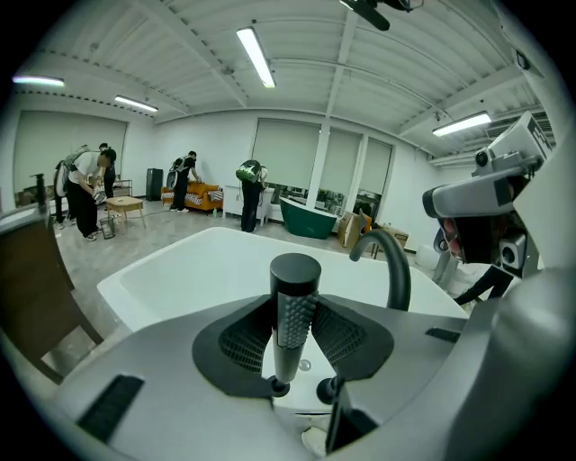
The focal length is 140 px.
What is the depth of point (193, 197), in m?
2.63
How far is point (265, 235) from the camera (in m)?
2.31
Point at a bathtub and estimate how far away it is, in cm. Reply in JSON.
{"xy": [217, 266], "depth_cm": 77.5}
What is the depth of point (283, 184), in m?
3.11
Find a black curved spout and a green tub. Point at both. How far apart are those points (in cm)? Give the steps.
Black curved spout: pixel (399, 269), depth ≈ 11.5 cm
Green tub: pixel (302, 221), depth ≈ 247.5 cm
Difference across the image ≈ 22.9 cm
Depth difference = 247.5 - 11.5 = 236.0 cm
Distance = √(difference across the image² + depth difference²) = √(22.9² + 236.0²) = 237.1 cm
